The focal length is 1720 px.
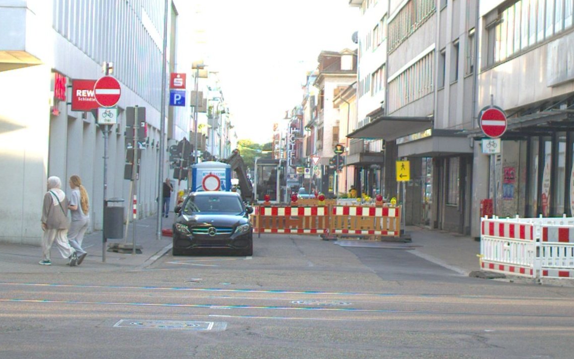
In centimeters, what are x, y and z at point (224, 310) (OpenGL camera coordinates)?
(-78, -162, -2145)

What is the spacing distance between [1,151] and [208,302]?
14.9 meters

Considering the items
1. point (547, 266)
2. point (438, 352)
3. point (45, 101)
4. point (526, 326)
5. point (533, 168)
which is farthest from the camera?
point (533, 168)

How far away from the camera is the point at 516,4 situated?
48.4 m

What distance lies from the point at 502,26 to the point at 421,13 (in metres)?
27.8

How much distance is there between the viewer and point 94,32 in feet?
142

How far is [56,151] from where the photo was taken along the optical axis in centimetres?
3641

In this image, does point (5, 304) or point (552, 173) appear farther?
point (552, 173)

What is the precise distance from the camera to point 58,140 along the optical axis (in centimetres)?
3646

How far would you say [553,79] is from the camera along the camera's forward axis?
41519mm

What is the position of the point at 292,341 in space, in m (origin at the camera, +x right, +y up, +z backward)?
(0.05, -1.59, -17.10)

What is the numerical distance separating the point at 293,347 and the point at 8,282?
10359 millimetres

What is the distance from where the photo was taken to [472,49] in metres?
60.9

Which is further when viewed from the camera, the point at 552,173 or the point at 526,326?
the point at 552,173

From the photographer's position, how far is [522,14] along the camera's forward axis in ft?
159

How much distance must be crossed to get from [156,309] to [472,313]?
4.03 m

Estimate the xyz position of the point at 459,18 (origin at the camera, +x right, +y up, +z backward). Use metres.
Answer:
(6.38, 5.91, -63.96)

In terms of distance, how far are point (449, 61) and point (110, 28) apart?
22.9 m

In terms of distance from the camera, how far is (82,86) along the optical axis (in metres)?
40.3

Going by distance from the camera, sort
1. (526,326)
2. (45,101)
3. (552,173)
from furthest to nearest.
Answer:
(552,173), (45,101), (526,326)

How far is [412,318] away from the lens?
69.3 ft

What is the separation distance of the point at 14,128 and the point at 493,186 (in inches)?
784

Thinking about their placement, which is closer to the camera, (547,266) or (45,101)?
(547,266)
